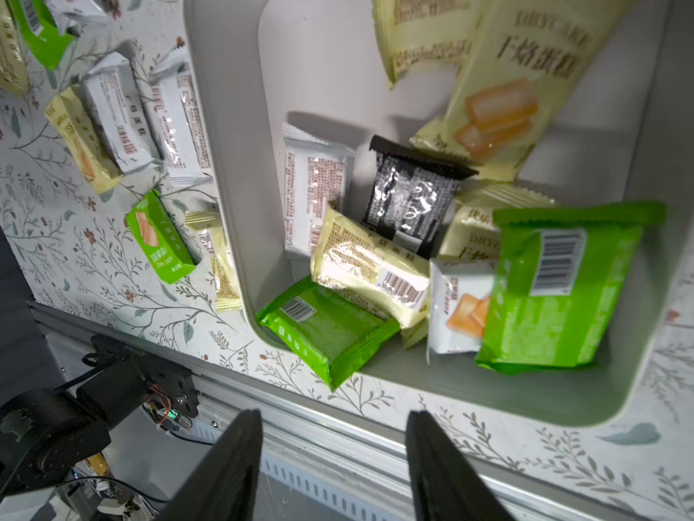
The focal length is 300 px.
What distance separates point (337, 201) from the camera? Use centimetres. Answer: Approximately 17.8 cm.
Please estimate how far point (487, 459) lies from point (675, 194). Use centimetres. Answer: It comes to 20.1 cm.
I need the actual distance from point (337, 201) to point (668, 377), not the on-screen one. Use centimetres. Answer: Estimated: 19.1 cm.
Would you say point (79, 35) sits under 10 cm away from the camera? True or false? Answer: False
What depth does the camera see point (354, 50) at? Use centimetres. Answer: Roughly 15.9 cm from the viewpoint.
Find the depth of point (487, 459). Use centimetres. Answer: That's 22.8 cm.
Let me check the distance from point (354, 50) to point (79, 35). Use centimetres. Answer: Just about 25.5 cm.
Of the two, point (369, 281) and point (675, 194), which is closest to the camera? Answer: Point (675, 194) is in front.
